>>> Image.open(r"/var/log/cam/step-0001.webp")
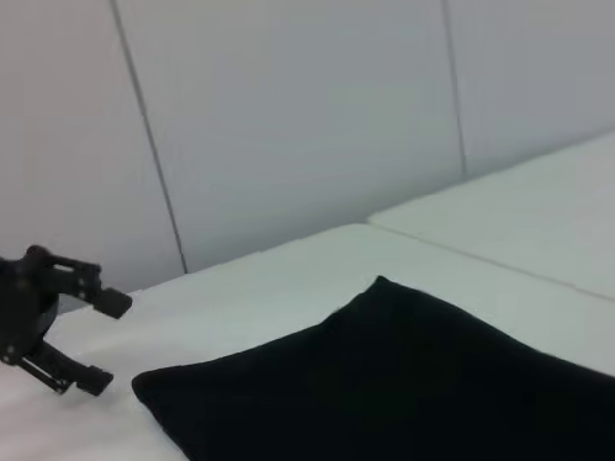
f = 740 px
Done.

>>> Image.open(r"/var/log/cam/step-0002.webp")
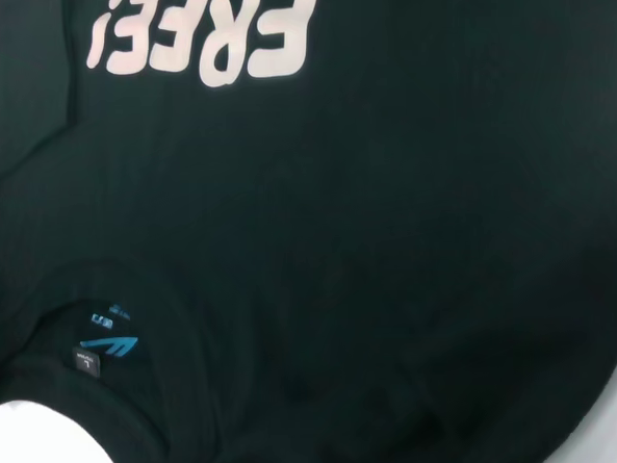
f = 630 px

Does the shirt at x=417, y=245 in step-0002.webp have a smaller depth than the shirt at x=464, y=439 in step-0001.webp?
Yep.
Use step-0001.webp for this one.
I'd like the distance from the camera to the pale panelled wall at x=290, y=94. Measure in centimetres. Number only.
89.6
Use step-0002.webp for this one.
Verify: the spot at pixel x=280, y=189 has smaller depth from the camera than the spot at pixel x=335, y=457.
Nope.
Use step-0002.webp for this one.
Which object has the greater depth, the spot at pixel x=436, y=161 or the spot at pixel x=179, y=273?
spot at pixel x=179, y=273
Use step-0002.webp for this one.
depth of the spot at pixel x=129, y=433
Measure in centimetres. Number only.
28.8
